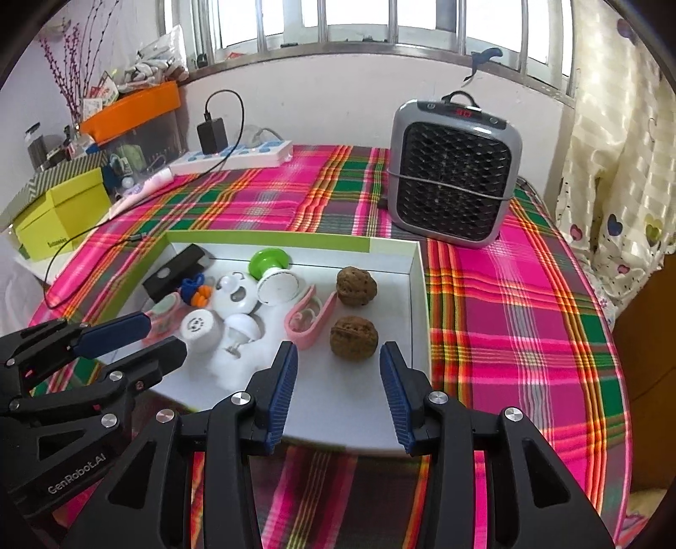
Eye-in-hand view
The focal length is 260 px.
closer to viewer the spot at (156,245) vs the spot at (436,135): The spot at (436,135)
farther item, the spot at (332,102) vs the spot at (263,314): The spot at (332,102)
estimated 3D distance, the spot at (332,102) to the spot at (276,79): 13.7 centimeters
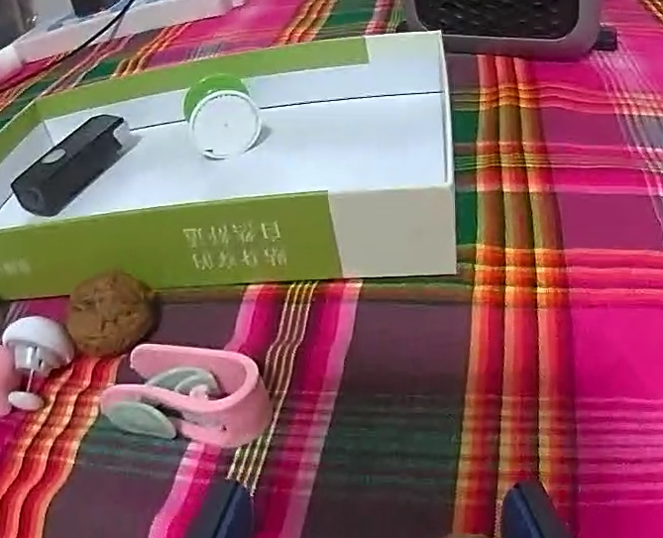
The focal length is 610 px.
closer to viewer the spot at (658,194) vs the spot at (436,28): The spot at (658,194)
estimated 3D distance, the spot at (437,305) to the spot at (42,401): 13.5 centimeters
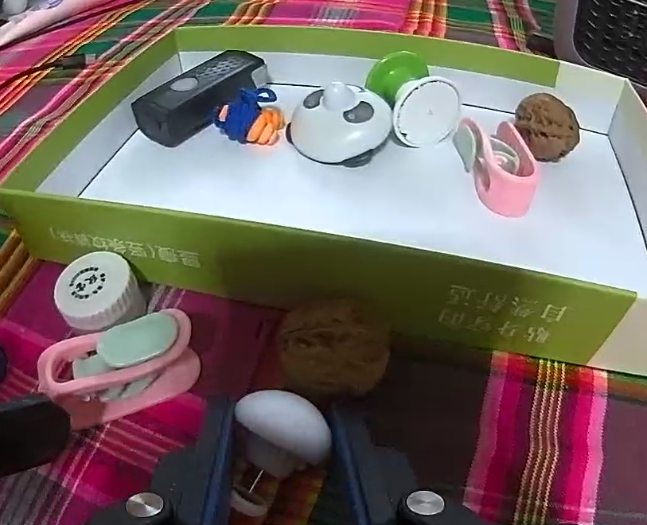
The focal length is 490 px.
closer to viewer the spot at (54,18) vs the spot at (6,110): The spot at (6,110)
estimated 3D distance, the spot at (111,414) to the spot at (6,110): 25.7 centimeters
